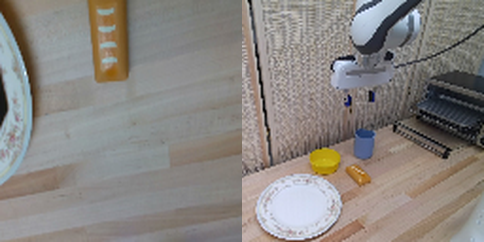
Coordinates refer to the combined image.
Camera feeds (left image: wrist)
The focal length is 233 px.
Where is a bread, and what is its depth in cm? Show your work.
Location: (110, 40)
Opposite edges: (93, 41), (127, 39)
Size in the image = √((127 − 93)² + (41 − 39)²) = 34 px
True size ≈ 4.5 cm
Distance = focal length × true size ÷ size in the image = 233 × 4.5 ÷ 34 = 30.8 cm
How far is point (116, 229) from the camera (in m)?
0.450
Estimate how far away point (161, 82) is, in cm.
34.8
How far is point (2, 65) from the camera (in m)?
0.339
